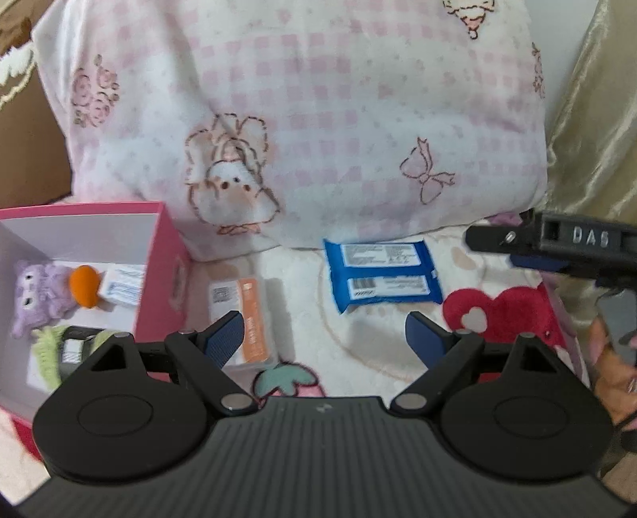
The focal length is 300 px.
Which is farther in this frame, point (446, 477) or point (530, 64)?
point (530, 64)

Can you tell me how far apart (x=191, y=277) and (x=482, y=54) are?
0.416 metres

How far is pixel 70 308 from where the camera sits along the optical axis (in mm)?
242

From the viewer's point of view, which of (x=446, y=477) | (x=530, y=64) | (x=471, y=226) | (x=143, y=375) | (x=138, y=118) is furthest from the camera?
(x=530, y=64)

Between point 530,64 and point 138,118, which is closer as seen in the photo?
point 138,118

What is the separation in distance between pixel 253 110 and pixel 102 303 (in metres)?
0.263

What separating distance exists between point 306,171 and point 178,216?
134 mm

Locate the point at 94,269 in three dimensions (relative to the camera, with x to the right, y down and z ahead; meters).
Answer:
(-0.251, 0.027, 0.257)

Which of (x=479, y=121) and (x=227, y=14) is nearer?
(x=227, y=14)

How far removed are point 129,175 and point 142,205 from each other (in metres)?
0.055

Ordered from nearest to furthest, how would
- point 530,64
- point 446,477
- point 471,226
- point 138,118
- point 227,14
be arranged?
point 446,477, point 471,226, point 227,14, point 138,118, point 530,64

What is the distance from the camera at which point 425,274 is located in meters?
0.315

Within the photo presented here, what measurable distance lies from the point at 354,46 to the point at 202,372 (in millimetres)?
290

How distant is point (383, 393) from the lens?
0.251 metres

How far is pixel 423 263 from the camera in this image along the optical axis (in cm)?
32.3

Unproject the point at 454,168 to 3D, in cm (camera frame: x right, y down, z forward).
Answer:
(15.0, -8.7, 30.5)

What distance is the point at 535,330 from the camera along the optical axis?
0.289 meters

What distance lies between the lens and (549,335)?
28.4 centimetres

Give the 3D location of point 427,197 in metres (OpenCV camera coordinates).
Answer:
(0.120, -0.054, 0.320)

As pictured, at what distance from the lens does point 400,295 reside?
0.958ft

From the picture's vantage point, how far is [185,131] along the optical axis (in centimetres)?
24.2

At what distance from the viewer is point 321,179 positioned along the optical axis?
29.2 centimetres

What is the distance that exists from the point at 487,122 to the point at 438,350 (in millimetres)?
306
